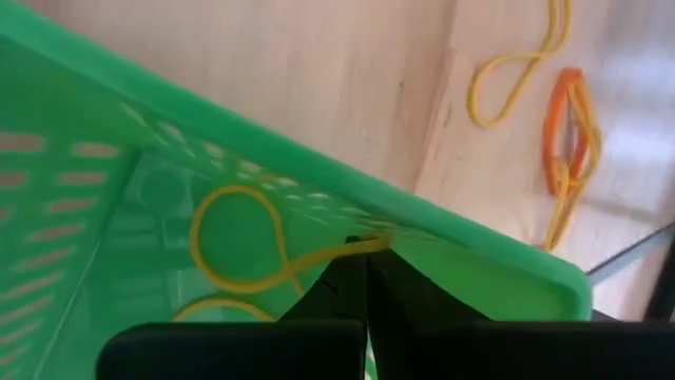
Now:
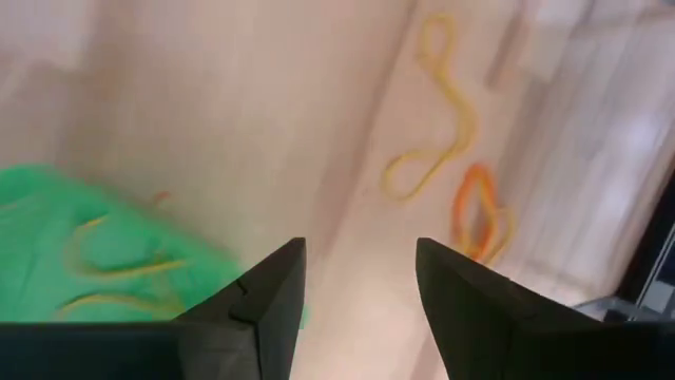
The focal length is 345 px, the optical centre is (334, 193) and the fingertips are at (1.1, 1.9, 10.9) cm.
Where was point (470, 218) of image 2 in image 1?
[563, 139]
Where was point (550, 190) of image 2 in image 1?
[637, 98]
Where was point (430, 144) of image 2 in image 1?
[520, 42]
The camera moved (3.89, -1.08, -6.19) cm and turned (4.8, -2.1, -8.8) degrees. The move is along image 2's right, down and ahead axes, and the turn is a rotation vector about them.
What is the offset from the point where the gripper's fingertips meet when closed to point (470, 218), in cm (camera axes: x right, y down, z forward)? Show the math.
Match in image 1: (563, 139)
Lens distortion: small
With the camera's turn undone = (563, 139) rotated by (-4.8, 2.1, 8.8) degrees = (584, 204)
Shift in x = 584 - 470 = 114 px
Pixels from centre = 584 - 334 = 250 px
Depth = (focal length * move right - pixels from centre * move ahead) / shift = (345 * 3.89 - 250 * (-6.19)) / 114 = (1342.05 - (-1547.5)) / 114 = 2889.55 / 114 = 25.3 cm
Right of the camera = (x - centre x) * depth / focal length = (470 - 334) * 25.3 / 345 = 10.0 cm
Down from the camera = (y - centre y) * depth / focal length = (218 - 193) * 25.3 / 345 = 1.8 cm
From the fingertips = (right, down, depth) - fingertips = (10.0, 1.8, 25.3) - (1.1, 1.9, 10.9) = (8.9, -0.1, 14.4) cm
Between the fingers? no
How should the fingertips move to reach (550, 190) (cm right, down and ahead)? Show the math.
Match in image 1: (637, 98)
Lens distortion: small
With the camera's turn undone = (637, 98) rotated by (-4.8, 2.1, 8.8) degrees = (665, 175)
Shift in x = 665 - 550 = 115 px
Pixels from centre = 665 - 334 = 331 px
Depth = (focal length * move right - pixels from centre * move ahead) / shift = (345 * 3.89 - 331 * (-6.19)) / 115 = (1342.05 - (-2048.89)) / 115 = 3390.94 / 115 = 29.5 cm
Right of the camera = (x - centre x) * depth / focal length = (550 - 334) * 29.5 / 345 = 18.5 cm
Down from the camera = (y - centre y) * depth / focal length = (190 - 193) * 29.5 / 345 = -0.3 cm
From the fingertips = (right, down, depth) - fingertips = (18.5, -0.3, 29.5) - (1.1, 1.9, 10.9) = (17.4, -2.2, 18.6) cm
Between the fingers? no
